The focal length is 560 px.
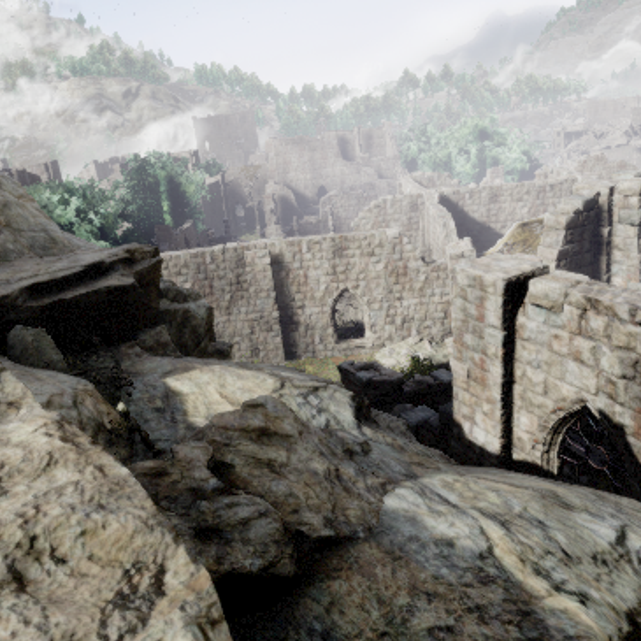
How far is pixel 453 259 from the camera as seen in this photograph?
2796 centimetres

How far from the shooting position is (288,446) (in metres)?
5.92

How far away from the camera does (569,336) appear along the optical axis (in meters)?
10.1

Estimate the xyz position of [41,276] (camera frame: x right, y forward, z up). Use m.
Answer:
(-5.19, 9.95, 0.82)

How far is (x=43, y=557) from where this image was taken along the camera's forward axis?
2.62 meters

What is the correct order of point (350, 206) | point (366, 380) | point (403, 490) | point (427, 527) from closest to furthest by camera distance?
point (427, 527)
point (403, 490)
point (366, 380)
point (350, 206)

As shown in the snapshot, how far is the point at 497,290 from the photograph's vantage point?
10.8m

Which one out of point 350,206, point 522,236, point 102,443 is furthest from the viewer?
point 350,206

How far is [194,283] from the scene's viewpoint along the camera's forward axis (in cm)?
2893

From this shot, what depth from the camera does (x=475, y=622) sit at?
455cm

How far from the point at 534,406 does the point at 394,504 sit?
20.9ft

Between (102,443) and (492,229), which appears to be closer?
(102,443)

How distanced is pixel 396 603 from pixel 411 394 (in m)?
12.7

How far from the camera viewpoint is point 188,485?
5.16 m

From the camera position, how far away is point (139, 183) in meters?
49.7

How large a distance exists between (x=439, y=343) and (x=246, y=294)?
10185 mm

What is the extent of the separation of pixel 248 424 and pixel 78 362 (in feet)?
13.8

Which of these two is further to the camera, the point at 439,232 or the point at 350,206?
the point at 350,206

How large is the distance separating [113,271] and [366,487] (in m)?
7.61

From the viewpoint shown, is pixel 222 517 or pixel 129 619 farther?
pixel 222 517

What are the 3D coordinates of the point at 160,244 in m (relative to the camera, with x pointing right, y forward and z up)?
(-12.71, 43.10, 6.03)

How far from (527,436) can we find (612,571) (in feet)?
21.8

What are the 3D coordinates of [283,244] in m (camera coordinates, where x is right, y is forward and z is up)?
(-1.94, 28.24, 3.89)
